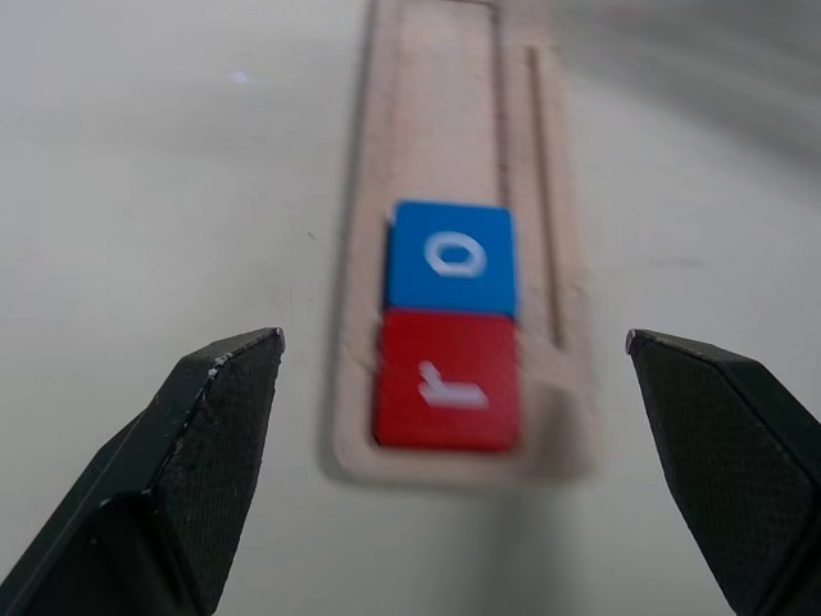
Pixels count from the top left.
[request] What distance separates the long pale wooden tray at (463, 118) from the blue block at (452, 257)? Tell me briefly.
[reply] Somewhere around 5.2 cm.
[request] Edge to edge, how wide is the blue block at (452, 257)? Tell me briefly.
[reply] Around 3.1 cm across.
[request] Please identify which of the long pale wooden tray at (463, 118) and the blue block at (452, 257) is nearest the camera. Tell me briefly.
[reply] Going with the blue block.
